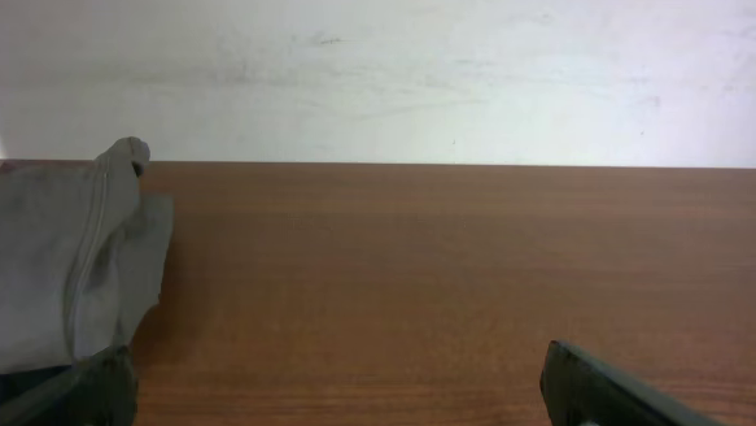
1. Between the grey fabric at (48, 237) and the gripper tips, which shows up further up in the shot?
the grey fabric at (48, 237)
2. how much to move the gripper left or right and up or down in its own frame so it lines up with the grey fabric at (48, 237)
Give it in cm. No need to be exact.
21 left, then 7 down
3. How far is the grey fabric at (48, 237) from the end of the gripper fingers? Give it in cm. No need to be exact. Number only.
29
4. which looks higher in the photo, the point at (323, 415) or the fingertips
the fingertips
